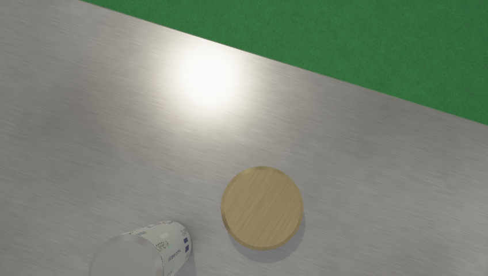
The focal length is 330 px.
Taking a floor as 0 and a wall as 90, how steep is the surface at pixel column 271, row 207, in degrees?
0°
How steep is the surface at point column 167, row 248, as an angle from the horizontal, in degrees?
90°
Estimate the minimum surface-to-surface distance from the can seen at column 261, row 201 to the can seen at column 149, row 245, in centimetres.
4.1 cm
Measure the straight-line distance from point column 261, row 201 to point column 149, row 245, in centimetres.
13.2 cm
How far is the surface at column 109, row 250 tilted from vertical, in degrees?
90°
